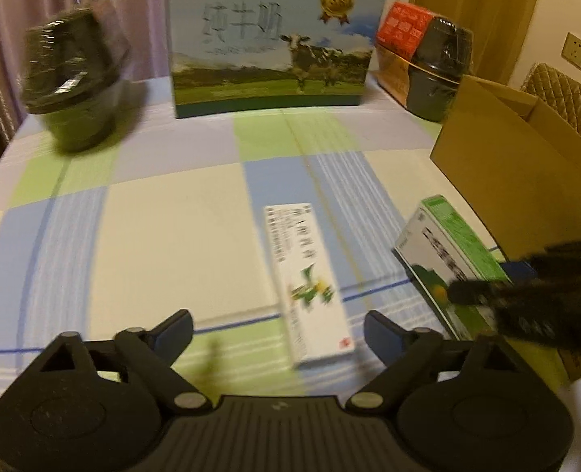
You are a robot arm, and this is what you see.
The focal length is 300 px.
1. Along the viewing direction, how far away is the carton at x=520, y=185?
~0.24 meters
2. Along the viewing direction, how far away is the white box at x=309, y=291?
~0.20 meters
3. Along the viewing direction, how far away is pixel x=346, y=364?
~0.19 meters
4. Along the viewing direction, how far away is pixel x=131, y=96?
~0.39 meters
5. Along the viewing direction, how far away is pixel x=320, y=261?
~0.21 meters
